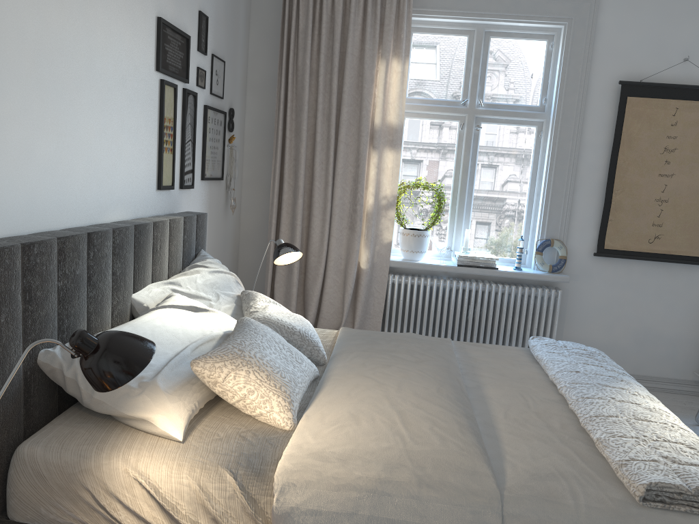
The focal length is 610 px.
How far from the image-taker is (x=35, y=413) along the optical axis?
1.75 meters

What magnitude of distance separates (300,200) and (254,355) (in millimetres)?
2154

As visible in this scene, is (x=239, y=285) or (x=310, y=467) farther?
(x=239, y=285)

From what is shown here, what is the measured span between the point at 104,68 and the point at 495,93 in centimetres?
269

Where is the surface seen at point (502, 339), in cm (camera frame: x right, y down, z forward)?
(104, 45, 410)

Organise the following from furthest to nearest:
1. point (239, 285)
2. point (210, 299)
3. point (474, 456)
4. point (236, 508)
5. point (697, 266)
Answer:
point (697, 266), point (239, 285), point (210, 299), point (474, 456), point (236, 508)

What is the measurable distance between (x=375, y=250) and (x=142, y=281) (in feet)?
6.29

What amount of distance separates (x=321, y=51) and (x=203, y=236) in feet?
5.09

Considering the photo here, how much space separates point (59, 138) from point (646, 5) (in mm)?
3586

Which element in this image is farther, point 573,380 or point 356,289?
point 356,289

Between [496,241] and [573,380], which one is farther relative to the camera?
[496,241]

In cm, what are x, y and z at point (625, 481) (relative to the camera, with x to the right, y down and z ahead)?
(72, 54, 157)

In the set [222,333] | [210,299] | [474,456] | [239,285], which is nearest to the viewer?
[474,456]

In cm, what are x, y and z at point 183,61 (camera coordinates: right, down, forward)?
(-82, -105, 298)

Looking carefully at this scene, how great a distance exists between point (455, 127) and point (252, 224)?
1572 millimetres

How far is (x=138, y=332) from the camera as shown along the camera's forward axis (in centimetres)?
199

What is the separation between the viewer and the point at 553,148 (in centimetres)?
400

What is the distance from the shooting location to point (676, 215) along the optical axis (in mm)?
3962

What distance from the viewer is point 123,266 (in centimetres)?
221

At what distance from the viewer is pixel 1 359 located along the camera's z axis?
1575 millimetres

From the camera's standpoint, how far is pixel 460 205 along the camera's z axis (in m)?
4.20

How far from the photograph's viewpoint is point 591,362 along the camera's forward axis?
254 cm

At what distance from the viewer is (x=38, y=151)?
6.29 feet
